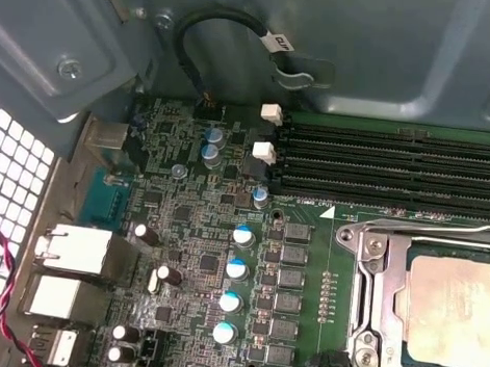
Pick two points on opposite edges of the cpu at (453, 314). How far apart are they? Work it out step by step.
Real size: about 4.4 cm
Edges: (444, 366), (464, 259)
Size in pixels = sqrt((464 - 444)^2 + (366 - 259)^2) = 109 px
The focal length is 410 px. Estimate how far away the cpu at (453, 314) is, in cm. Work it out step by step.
Distance from the camera = focal length * real size / size in pixels = 410 * 4.4 / 109 = 16.6 cm
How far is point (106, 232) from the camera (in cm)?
15.6
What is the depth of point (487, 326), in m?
0.162
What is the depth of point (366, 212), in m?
0.188
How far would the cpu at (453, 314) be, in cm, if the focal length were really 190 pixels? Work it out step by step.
Distance from the camera = focal length * real size / size in pixels = 190 * 4.4 / 109 = 7.7 cm
